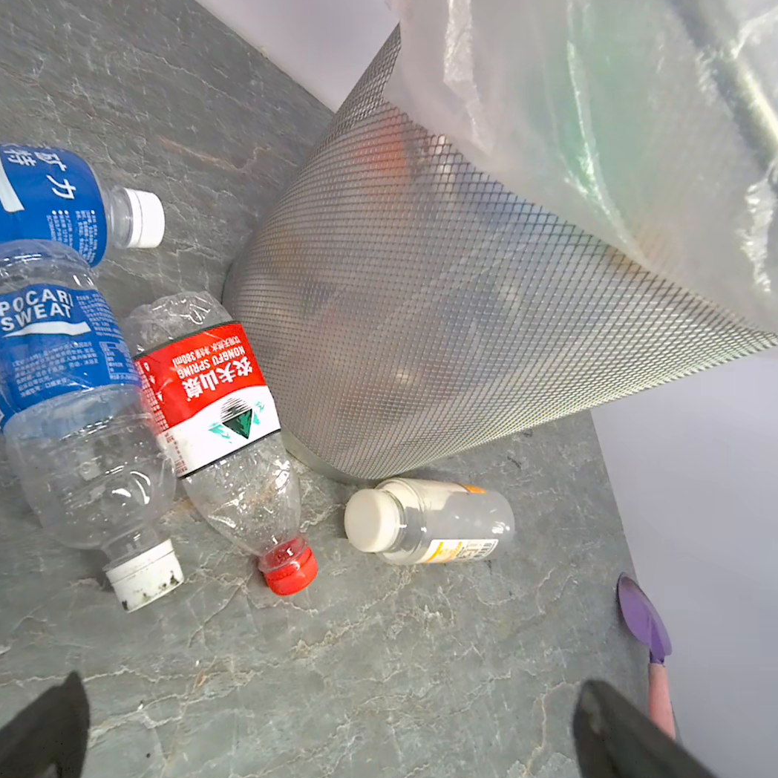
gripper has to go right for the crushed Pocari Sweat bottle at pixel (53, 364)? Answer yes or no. No
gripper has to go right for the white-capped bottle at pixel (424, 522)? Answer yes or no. Yes
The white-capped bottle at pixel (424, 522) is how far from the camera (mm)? About 345 millimeters.
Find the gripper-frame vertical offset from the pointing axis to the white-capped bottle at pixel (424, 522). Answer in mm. You'd move 119 millimeters down.
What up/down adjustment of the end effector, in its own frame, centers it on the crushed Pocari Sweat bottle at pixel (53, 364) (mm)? Should be 15 millimeters up.
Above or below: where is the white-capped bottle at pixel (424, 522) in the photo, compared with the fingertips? In the photo, the white-capped bottle at pixel (424, 522) is above the fingertips.
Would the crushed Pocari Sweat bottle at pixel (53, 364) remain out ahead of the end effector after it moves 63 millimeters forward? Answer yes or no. Yes
